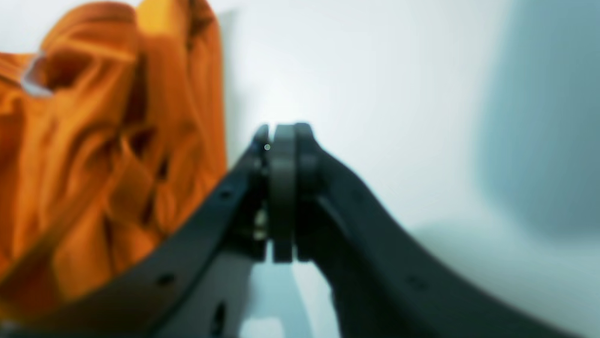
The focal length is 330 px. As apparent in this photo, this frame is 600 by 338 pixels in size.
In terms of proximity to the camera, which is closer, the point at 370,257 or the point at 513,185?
the point at 370,257

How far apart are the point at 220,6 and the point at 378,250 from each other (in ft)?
0.702

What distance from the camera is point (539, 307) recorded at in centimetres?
13.6

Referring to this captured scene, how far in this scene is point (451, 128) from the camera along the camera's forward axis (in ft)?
0.516

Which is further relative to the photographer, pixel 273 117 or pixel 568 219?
pixel 273 117

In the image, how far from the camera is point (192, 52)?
0.206 metres

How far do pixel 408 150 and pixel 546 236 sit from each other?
0.066m

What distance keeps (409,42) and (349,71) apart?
3.4cm

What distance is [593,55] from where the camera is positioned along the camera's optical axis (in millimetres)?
145

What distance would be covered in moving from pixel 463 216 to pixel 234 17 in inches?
7.15

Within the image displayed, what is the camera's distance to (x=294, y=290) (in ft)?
0.559

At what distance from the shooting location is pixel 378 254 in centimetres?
6.4

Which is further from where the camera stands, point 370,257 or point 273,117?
point 273,117

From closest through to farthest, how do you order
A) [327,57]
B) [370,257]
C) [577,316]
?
[370,257] < [577,316] < [327,57]

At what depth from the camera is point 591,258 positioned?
132mm

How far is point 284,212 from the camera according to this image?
0.293ft

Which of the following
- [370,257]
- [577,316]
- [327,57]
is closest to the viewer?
[370,257]

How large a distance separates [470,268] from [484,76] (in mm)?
89

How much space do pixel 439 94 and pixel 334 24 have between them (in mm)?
72

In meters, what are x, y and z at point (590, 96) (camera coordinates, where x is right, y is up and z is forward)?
(0.123, 0.031, 0.142)

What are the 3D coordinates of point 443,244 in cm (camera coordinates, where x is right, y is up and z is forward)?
(6.5, -3.4, 15.1)

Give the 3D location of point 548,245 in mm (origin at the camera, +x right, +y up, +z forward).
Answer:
(102, -31, 138)

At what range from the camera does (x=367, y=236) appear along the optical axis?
0.226 feet
